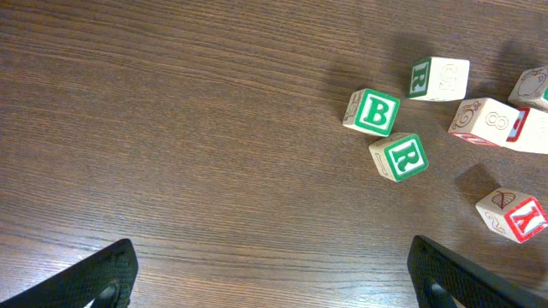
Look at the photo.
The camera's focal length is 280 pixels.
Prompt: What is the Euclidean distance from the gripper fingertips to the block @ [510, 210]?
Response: 234 millimeters

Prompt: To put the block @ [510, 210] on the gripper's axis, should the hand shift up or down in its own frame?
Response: down

